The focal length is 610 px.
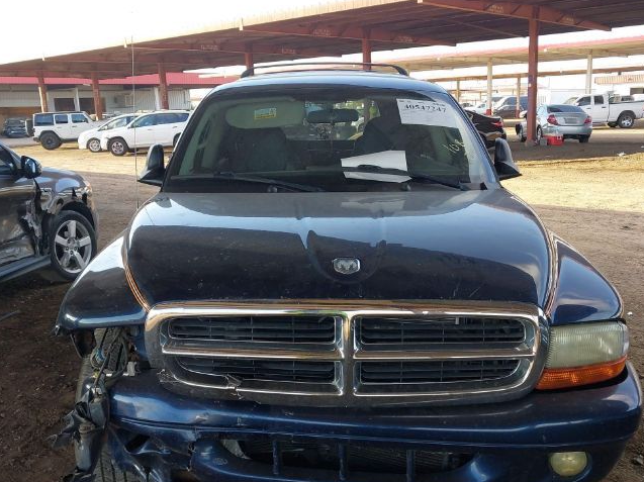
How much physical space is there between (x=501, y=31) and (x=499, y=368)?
90.1 feet

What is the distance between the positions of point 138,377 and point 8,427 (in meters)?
1.63

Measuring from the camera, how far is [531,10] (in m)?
21.9

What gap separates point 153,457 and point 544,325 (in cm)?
136

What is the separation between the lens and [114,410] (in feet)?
6.56

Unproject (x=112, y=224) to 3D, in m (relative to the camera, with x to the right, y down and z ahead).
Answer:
(-2.94, -0.23, 8.65)

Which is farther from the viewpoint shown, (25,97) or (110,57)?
(25,97)

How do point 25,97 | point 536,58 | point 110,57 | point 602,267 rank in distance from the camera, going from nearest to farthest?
point 602,267 < point 536,58 < point 110,57 < point 25,97

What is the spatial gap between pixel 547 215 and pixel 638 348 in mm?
5114

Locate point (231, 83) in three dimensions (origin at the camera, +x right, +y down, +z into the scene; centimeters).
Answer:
(-58, -100, 392)

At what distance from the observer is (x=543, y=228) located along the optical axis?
2578mm

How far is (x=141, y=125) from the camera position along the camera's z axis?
881 inches

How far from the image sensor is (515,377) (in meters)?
1.98

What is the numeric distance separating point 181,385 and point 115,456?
14.2 inches

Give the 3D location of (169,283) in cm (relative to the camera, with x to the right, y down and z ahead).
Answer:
(-51, 14, 206)

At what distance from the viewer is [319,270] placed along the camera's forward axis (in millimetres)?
2037

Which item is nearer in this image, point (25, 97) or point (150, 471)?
point (150, 471)

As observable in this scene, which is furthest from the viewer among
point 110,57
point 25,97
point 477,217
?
point 25,97

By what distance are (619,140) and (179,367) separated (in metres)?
24.8

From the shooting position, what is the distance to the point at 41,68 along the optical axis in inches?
1509

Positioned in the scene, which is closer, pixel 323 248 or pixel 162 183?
pixel 323 248

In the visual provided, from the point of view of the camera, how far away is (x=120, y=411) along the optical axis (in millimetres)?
1993

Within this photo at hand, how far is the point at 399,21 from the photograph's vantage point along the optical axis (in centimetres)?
2408
